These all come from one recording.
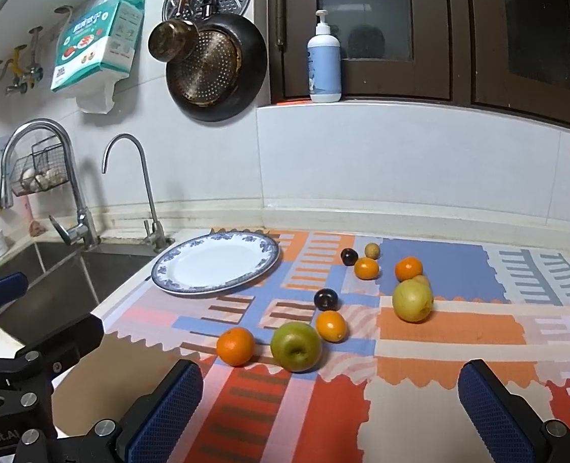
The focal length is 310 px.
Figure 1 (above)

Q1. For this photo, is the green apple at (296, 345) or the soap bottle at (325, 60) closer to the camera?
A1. the green apple

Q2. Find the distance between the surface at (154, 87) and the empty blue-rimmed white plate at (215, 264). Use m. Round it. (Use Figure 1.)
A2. 0.44 meters

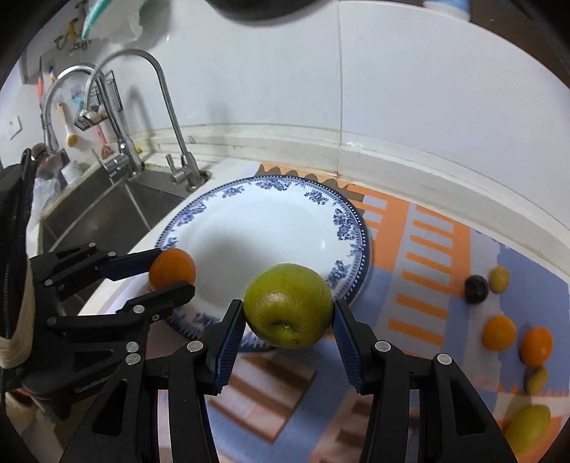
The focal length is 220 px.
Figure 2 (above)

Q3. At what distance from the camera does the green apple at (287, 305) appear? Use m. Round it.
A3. 0.10 meters

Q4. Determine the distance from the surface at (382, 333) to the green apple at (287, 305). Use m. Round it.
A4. 0.09 meters

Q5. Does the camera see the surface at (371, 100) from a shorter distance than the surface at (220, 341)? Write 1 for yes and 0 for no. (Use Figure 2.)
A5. 0

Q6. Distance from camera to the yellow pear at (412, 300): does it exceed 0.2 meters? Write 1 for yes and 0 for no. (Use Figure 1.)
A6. 1

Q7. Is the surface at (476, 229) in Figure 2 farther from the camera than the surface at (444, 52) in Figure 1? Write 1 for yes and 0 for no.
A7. 0

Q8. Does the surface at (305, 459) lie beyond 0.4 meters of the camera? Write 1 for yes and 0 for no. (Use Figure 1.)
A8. 0

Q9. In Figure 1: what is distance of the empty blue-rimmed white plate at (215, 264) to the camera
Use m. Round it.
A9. 0.52 meters

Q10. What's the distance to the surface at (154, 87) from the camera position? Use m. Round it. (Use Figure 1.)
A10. 0.62 meters

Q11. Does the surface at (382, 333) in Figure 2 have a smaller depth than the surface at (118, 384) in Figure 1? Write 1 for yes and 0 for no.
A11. 1

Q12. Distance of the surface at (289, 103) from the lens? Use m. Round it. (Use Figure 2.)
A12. 0.26 meters

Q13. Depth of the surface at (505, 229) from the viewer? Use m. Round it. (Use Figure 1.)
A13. 0.49 meters

